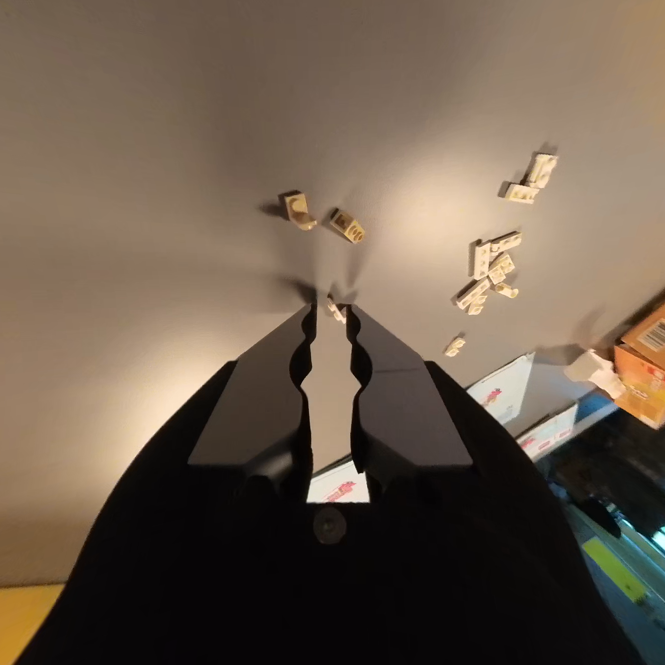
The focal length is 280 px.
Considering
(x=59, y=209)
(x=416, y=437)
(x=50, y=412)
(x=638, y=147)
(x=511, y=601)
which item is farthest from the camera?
(x=638, y=147)

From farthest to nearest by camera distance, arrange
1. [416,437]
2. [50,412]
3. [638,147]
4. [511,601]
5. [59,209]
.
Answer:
1. [638,147]
2. [50,412]
3. [59,209]
4. [416,437]
5. [511,601]

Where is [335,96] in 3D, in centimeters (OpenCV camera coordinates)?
(0.1, -9.0, 10.7)

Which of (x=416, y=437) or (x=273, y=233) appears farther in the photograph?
(x=273, y=233)

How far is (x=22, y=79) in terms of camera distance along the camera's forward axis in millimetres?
78

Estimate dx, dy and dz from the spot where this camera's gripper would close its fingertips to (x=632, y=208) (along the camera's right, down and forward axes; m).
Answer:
(0.228, -0.081, 0.059)

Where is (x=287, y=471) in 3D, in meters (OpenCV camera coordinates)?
(-0.012, 0.036, 0.072)

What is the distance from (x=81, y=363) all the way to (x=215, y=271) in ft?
0.239

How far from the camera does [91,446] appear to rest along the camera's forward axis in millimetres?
151

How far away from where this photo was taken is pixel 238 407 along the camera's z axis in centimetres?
7.9

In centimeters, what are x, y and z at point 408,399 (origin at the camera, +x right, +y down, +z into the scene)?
(2.2, 1.9, 8.1)

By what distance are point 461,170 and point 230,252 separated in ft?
0.403

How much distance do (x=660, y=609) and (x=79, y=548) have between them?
691.1 cm

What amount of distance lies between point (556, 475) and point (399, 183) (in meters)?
5.315

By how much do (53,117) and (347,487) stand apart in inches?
12.59

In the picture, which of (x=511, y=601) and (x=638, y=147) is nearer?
(x=511, y=601)

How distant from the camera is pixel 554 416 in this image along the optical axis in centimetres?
40.7

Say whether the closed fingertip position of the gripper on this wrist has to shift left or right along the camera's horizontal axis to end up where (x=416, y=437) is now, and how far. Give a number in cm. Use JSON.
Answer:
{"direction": "right", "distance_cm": 2.1}

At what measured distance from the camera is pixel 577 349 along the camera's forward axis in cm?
31.9

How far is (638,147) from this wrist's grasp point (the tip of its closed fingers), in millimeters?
225

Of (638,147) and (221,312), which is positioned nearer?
(221,312)

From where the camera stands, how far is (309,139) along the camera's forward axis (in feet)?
0.365

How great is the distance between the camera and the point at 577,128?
15.5cm

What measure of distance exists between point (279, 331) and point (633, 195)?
0.277 metres

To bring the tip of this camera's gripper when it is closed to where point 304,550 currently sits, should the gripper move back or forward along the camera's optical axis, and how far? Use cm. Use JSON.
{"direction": "back", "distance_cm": 10.6}

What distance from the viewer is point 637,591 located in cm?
391.7

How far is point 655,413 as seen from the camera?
1.346ft
